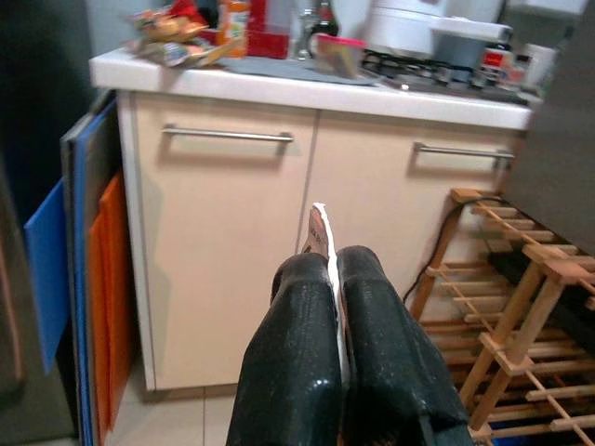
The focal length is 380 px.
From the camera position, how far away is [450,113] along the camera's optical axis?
0.628 meters

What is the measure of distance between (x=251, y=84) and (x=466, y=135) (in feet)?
1.268

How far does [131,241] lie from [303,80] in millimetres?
391

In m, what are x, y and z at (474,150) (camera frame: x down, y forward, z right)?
(-0.136, 0.684, 0.319)

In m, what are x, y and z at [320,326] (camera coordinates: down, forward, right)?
(0.018, 0.066, 0.004)

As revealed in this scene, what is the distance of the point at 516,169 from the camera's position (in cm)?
64.6

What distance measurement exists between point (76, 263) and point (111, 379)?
351mm

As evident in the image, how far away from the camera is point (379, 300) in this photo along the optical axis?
7.2cm

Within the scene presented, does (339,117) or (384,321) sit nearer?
(384,321)

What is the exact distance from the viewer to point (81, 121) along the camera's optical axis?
51.8cm

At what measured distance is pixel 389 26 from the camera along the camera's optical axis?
85.1 centimetres

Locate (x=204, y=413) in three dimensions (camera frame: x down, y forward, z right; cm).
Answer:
(45.0, 90.2, -22.4)

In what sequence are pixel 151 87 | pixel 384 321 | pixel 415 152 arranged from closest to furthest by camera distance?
1. pixel 384 321
2. pixel 151 87
3. pixel 415 152

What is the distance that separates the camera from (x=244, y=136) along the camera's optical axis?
570 millimetres

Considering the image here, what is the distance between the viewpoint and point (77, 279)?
0.550 m

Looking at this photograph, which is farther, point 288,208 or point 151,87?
point 288,208

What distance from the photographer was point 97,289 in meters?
0.603

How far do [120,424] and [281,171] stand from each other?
70.8 centimetres

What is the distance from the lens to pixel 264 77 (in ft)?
1.762

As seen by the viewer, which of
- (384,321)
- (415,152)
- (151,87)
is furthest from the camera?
(415,152)

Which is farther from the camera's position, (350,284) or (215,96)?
(215,96)

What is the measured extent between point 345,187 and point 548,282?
0.336 meters

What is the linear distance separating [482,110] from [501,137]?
78 millimetres
